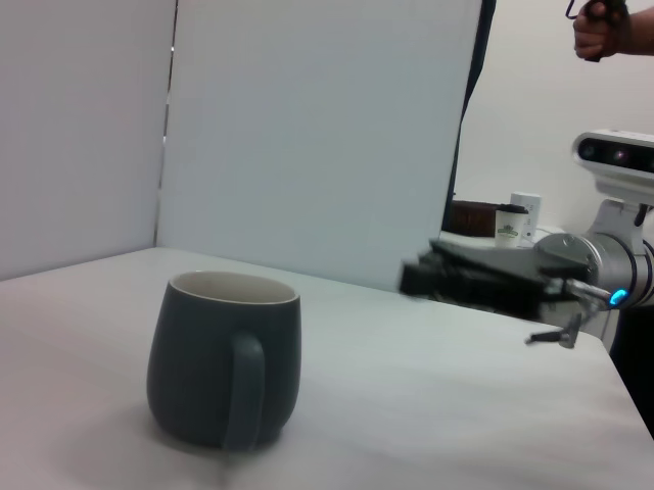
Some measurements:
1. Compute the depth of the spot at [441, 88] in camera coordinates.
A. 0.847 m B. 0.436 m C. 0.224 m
A
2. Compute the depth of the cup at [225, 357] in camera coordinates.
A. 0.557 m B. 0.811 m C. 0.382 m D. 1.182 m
C
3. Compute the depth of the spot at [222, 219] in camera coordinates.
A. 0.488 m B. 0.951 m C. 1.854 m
B
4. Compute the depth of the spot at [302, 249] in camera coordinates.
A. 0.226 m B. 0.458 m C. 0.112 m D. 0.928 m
D
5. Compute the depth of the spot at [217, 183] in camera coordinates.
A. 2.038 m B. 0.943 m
B
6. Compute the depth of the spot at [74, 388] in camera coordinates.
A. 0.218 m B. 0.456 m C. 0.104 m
B
